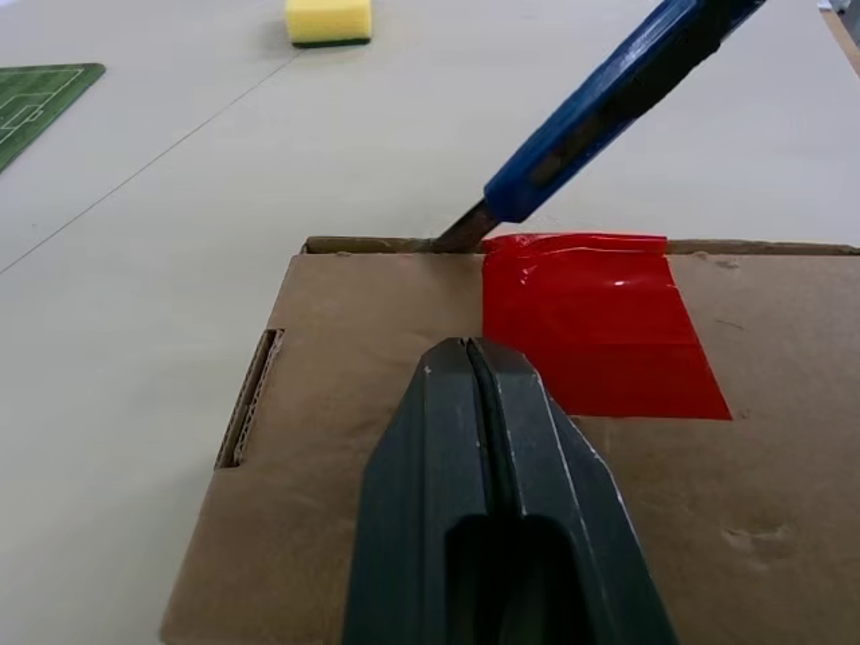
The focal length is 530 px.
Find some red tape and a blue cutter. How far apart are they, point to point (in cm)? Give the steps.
Red tape: pixel (586, 303), depth ≈ 11.7 cm
Blue cutter: pixel (685, 30), depth ≈ 9.1 cm
Offset across the image ≈ 4.8 cm
Depth offset = 11.7 - 9.1 = 2.6 cm
Distance = sqrt(offset across the image^2 + depth offset^2) = sqrt(4.8^2 + 2.6^2) = 5.5 cm
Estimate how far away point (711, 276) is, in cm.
12.5
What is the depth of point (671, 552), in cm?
7.9
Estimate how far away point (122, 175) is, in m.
0.271
